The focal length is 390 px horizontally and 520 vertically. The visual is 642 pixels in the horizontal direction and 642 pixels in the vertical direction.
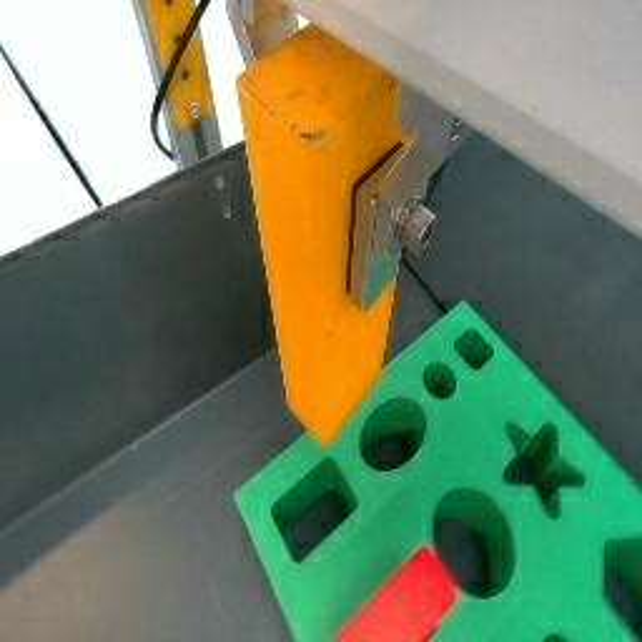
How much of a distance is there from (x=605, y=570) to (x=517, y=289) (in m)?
0.175

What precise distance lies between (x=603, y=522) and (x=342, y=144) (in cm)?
27.0

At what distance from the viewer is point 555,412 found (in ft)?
0.961

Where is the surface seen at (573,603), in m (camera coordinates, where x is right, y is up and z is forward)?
(0.156, -0.128, 0.233)

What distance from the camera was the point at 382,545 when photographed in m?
0.251

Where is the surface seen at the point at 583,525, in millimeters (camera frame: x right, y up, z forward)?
(177, -101, 254)

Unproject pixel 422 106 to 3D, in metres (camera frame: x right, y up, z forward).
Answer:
(0.027, 0.041, 0.098)

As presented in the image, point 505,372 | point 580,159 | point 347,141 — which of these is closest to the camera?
point 580,159

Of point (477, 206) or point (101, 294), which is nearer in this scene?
point (101, 294)

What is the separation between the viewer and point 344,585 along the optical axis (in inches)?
9.48

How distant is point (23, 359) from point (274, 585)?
209 mm

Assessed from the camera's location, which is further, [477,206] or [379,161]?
[477,206]

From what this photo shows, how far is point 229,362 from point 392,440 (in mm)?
157

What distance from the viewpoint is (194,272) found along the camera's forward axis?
0.317 metres

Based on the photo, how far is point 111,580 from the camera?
0.951 feet

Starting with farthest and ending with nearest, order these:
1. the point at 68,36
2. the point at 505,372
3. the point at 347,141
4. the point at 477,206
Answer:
1. the point at 68,36
2. the point at 477,206
3. the point at 505,372
4. the point at 347,141

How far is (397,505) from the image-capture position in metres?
0.263

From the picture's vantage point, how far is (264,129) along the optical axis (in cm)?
11.2

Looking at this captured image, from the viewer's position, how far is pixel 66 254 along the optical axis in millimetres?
263

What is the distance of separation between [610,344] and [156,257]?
35.7 centimetres

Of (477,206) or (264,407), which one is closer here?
(264,407)

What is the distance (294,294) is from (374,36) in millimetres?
84

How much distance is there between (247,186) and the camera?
0.314 meters
